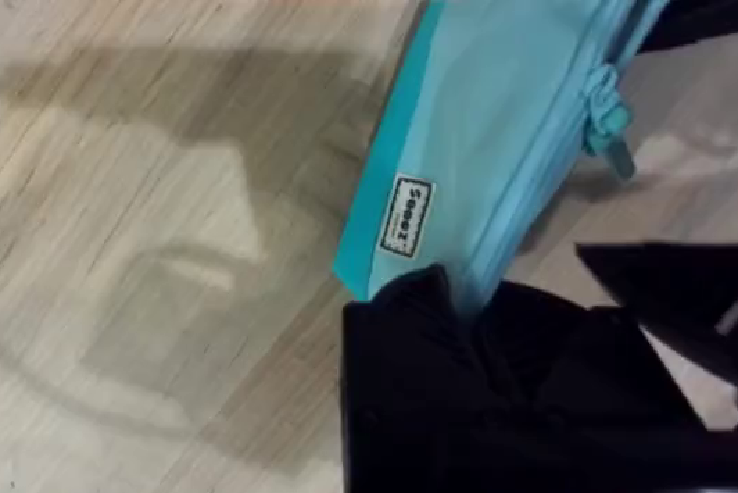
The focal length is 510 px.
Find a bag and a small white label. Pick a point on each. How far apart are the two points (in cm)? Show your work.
Bag: at (505, 97), depth ≈ 17.9 cm
Small white label: at (412, 189), depth ≈ 21.5 cm
Difference in the image plane ≈ 3.9 cm
Depth difference = 21.5 - 17.9 = 3.6 cm
Distance = sqrt(difference in the image plane^2 + depth difference^2) = sqrt(3.9^2 + 3.6^2) = 5.3 cm
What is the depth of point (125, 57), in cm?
21.7
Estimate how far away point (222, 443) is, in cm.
26.4
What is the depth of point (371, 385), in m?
0.135
